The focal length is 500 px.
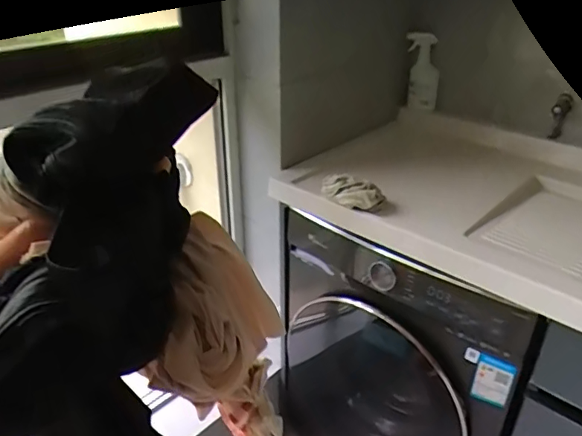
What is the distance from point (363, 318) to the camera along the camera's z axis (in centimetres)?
149.1

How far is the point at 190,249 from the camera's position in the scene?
317 mm

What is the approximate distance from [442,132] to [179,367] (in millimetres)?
1266

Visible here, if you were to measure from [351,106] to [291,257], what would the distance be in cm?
44.2

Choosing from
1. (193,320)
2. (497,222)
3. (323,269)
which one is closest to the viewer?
(193,320)

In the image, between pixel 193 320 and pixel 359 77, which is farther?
pixel 359 77

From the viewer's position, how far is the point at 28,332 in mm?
207

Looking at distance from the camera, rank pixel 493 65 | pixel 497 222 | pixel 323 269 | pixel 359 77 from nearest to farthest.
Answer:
pixel 497 222, pixel 323 269, pixel 359 77, pixel 493 65

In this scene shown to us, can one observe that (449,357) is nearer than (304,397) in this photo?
Yes

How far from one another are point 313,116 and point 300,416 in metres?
0.880

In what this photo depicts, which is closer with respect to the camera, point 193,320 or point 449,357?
point 193,320

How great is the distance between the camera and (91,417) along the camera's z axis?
0.241 m

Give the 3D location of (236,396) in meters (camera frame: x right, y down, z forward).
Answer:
(-0.037, 0.122, 0.341)

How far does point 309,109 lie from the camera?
1214mm

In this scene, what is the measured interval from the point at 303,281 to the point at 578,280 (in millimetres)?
618

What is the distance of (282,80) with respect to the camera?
3.529 feet

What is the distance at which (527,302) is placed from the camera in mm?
853

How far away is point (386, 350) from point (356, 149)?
1.866 ft

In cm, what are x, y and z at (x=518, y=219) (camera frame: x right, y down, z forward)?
(46.5, 0.2, 101.7)

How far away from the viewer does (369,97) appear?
1369 mm

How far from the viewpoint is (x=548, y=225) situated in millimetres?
1021

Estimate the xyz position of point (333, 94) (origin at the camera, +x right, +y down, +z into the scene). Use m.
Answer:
(0.107, -0.315, 1.266)

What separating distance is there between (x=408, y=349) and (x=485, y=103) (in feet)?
2.537
